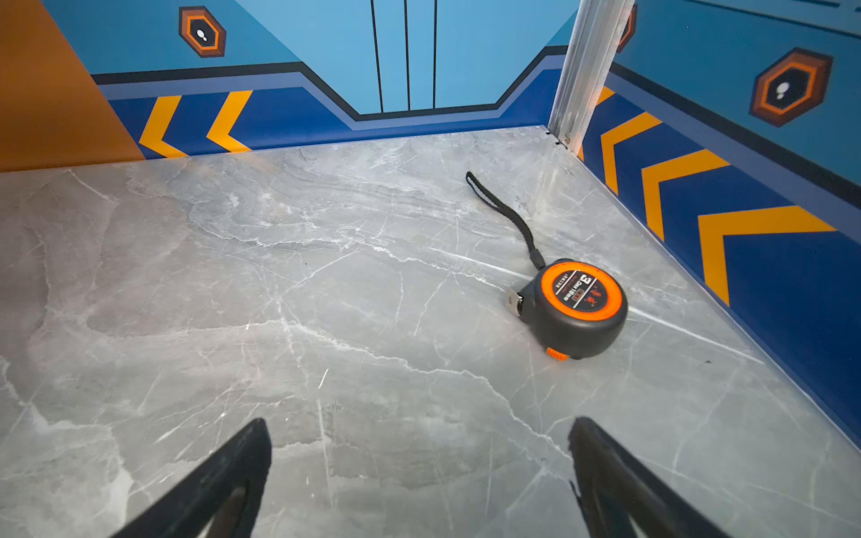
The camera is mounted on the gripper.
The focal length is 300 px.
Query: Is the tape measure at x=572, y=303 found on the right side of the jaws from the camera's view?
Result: Yes.
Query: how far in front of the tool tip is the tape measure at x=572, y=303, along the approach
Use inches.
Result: 3.4 in or so.
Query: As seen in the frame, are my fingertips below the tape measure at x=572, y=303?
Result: Yes.
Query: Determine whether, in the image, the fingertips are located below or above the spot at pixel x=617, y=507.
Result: The fingertips appear above the spot at pixel x=617, y=507 in the image.
